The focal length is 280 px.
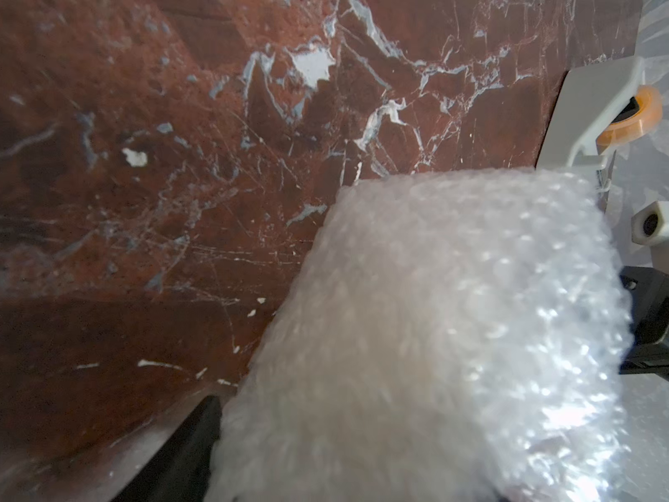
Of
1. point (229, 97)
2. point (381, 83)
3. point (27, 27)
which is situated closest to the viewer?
point (27, 27)

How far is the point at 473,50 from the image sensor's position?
0.625ft

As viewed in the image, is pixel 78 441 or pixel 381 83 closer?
pixel 78 441

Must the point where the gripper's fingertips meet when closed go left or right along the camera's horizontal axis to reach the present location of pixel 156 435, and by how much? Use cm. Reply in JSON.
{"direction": "left", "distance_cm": 5.4}

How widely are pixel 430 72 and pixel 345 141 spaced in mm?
76

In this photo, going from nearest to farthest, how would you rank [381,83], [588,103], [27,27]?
[27,27] → [381,83] → [588,103]

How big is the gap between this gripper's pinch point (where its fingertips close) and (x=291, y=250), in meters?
0.057

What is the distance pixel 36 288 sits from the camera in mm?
69

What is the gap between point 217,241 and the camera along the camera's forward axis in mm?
99

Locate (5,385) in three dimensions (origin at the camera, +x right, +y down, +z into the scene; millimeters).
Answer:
(-89, 34, 67)

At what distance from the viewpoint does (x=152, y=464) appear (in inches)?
2.44

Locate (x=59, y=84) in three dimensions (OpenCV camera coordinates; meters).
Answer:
(-0.073, -0.041, 0.067)

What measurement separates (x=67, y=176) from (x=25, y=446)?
73 millimetres

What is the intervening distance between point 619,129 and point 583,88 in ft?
0.154

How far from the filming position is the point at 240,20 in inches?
3.74

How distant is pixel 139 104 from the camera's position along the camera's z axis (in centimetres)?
7.9

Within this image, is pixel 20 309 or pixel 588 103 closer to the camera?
pixel 20 309

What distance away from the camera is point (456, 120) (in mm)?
188

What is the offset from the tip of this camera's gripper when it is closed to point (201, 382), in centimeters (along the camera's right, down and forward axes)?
(-4.1, -0.3, 0.6)

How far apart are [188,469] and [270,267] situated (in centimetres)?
6.6

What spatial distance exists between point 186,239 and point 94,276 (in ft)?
0.091

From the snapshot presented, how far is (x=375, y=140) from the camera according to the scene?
0.473ft

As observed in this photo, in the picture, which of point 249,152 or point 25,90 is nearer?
point 25,90

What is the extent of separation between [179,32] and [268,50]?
3.1 centimetres

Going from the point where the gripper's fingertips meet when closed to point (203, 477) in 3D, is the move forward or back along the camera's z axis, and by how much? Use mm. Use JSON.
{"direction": "back", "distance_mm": 21}

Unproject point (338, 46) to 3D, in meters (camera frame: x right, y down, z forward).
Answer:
(0.001, -0.084, 0.123)

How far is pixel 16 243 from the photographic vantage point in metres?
0.066
